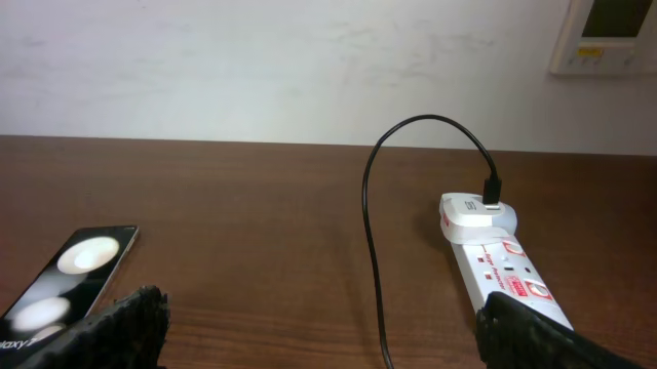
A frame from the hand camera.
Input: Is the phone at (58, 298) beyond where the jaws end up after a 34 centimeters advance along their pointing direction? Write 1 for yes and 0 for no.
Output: 0
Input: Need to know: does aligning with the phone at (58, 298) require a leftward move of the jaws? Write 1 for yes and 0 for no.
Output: 1
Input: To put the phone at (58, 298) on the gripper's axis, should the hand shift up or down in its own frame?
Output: down
